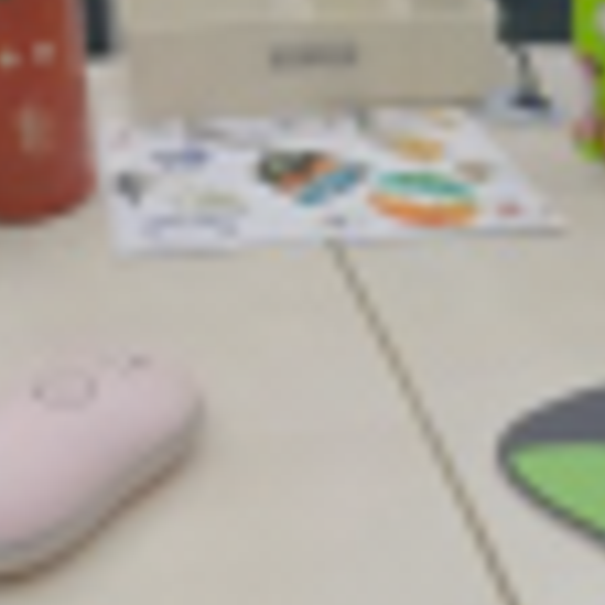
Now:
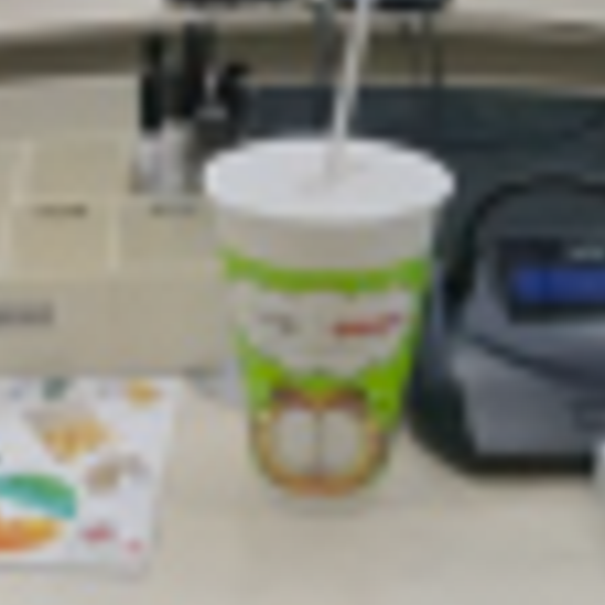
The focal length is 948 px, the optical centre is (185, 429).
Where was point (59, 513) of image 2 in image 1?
[466, 196]
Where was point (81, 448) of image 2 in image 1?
[432, 155]
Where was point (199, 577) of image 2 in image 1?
out of view
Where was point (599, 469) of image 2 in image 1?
out of view
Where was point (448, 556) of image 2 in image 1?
out of view
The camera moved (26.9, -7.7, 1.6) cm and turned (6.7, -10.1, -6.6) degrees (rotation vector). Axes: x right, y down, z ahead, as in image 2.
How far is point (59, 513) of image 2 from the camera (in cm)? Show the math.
Same point in image 1: (466, 196)
Lens distortion: too large to triangulate
Depth: about 39.5 cm
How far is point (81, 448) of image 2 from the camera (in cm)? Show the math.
Same point in image 1: (432, 155)
Lens distortion: too large to triangulate
Depth: about 43.3 cm
